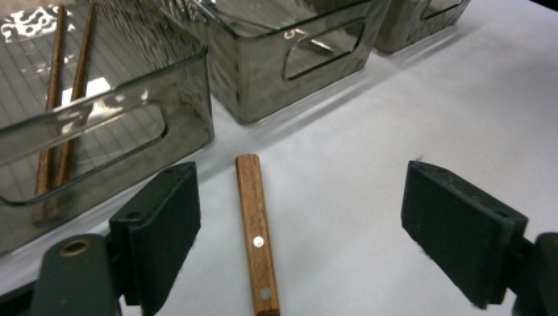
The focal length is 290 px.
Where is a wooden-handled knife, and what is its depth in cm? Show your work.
Pixel: (257, 231)
Opposite edges: (245, 237), (267, 234)
Size in the image = √((267 − 245)² + (237 − 234)²) = 22 px
Actual size ≈ 1.3 cm
Distance = focal length × actual size / size in the image = 290 × 1.3 / 22 = 17.1 cm
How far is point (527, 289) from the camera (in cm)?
6.0
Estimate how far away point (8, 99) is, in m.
0.220
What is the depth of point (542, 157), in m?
0.237
